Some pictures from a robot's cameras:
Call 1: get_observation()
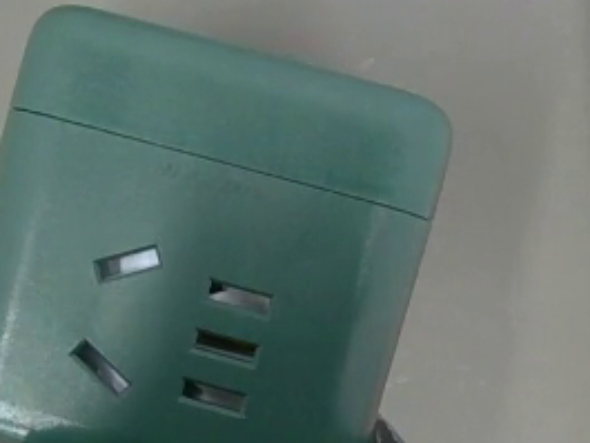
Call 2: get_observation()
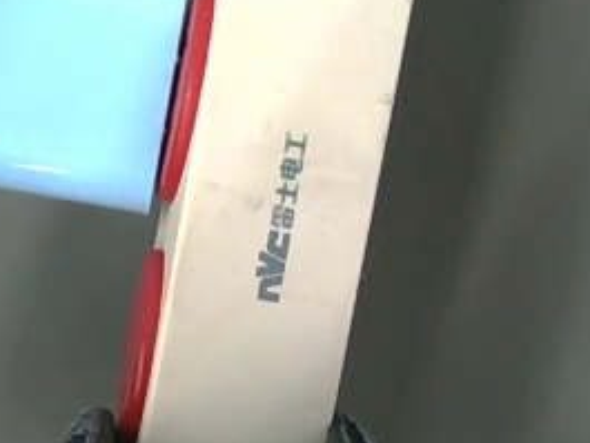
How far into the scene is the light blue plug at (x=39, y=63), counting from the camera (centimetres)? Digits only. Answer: 13.7
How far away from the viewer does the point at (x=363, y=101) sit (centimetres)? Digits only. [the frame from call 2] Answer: 12.5
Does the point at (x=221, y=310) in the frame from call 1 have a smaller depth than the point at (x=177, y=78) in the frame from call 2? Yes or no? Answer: Yes
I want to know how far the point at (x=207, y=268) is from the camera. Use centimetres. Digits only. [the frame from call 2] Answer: 12.2
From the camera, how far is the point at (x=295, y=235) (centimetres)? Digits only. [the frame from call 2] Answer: 12.3
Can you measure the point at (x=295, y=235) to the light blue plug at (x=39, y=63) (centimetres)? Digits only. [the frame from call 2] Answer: 5.0
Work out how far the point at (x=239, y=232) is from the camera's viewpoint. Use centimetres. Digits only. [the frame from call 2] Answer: 12.3
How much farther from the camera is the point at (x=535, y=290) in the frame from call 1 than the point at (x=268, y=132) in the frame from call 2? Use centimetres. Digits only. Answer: 6.3
